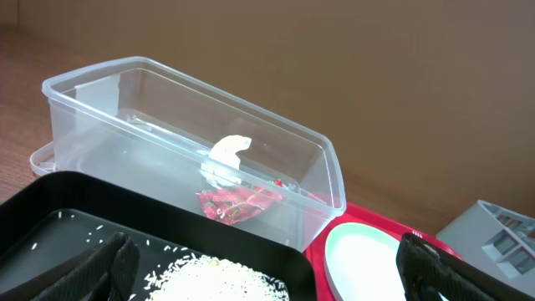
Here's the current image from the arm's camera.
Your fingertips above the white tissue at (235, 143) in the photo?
No.
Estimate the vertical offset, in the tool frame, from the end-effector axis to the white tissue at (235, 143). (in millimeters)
Move 85 millimeters down.
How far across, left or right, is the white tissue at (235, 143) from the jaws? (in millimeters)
Around 46 millimeters left.
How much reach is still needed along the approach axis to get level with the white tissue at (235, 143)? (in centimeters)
About 27.5 centimeters.
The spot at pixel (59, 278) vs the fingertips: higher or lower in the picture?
The spot at pixel (59, 278) is lower in the picture.
